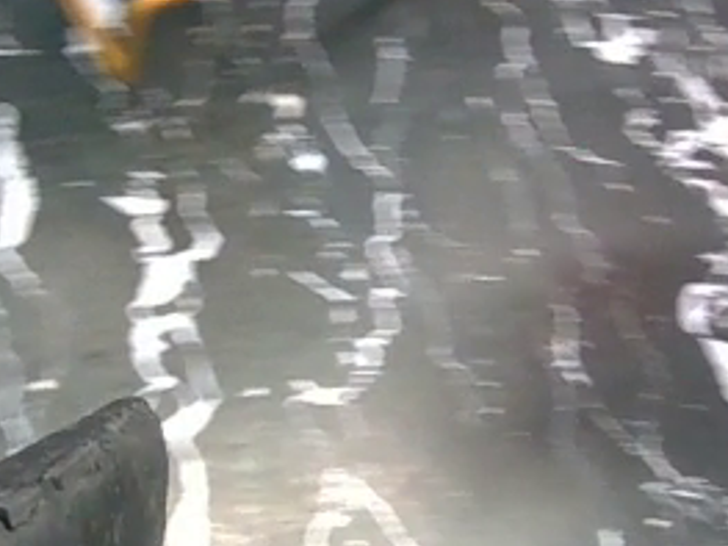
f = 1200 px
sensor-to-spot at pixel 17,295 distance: 369mm.
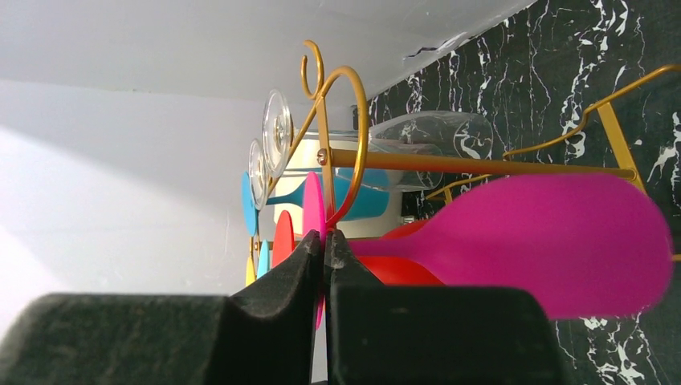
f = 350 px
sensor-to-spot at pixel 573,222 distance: 162mm.
